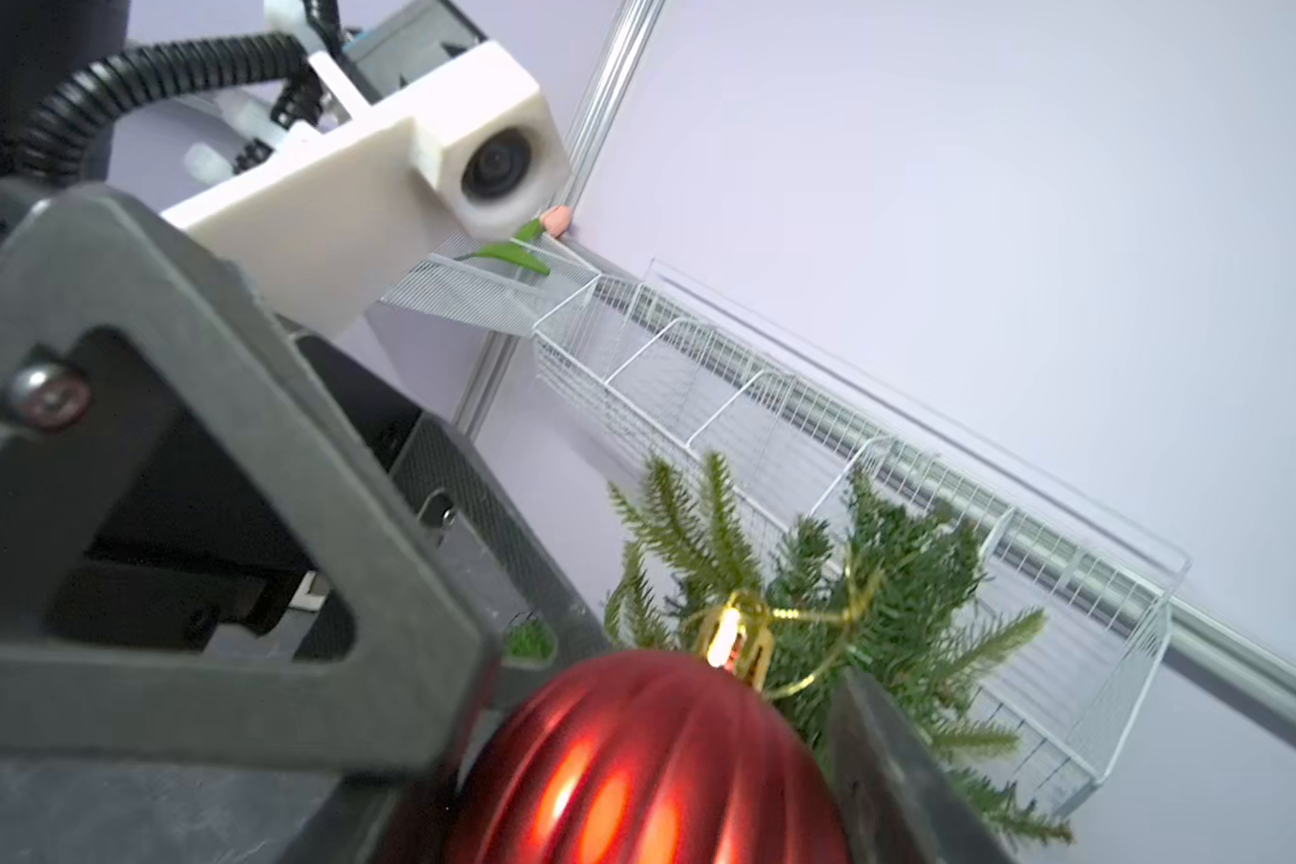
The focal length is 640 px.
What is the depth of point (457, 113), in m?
0.113
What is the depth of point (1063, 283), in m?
0.546
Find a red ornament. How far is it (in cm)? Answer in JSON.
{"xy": [646, 807], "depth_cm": 6.6}
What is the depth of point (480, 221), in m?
0.127
